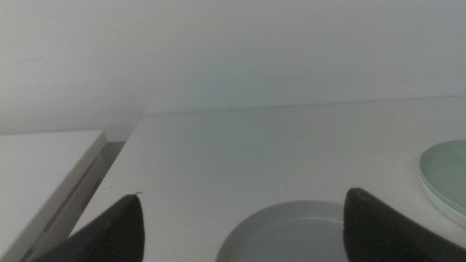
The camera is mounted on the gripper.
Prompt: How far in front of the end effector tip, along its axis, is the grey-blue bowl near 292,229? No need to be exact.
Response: Roughly 19cm

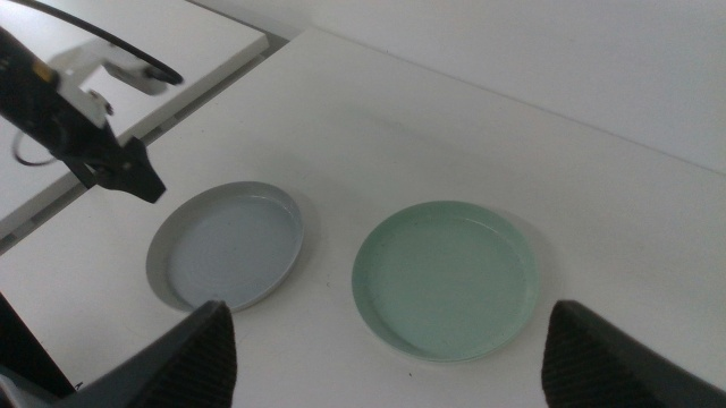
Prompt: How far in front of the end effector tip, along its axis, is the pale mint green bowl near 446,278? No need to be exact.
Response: Roughly 37cm

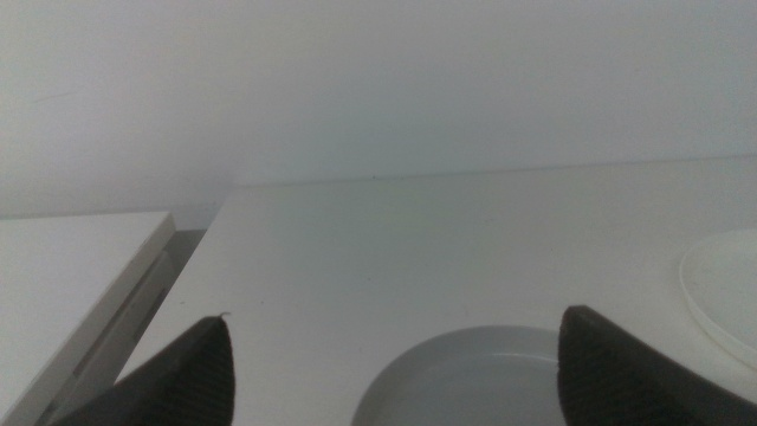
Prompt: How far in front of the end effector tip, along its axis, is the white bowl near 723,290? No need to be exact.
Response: Roughly 26cm

